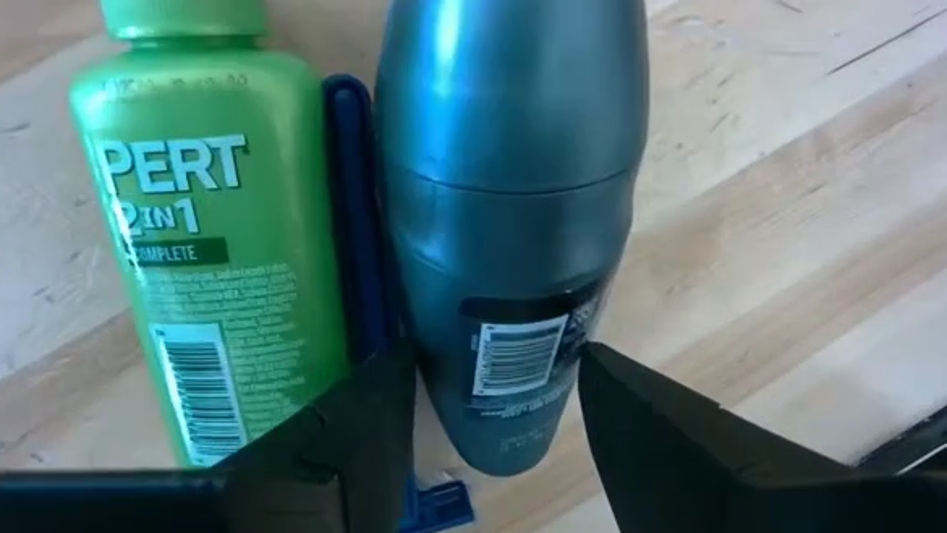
From the camera's view, which side of the bright green bottle at [204, 217] faces away from the barcode label at [513, 355], right or left, so a sideways reach there won't hit the barcode label at [513, 355]?
Answer:
Left
After flipping this image so left swaps with right, is the bright green bottle at [204, 217] on the right or left?
Answer:
Right
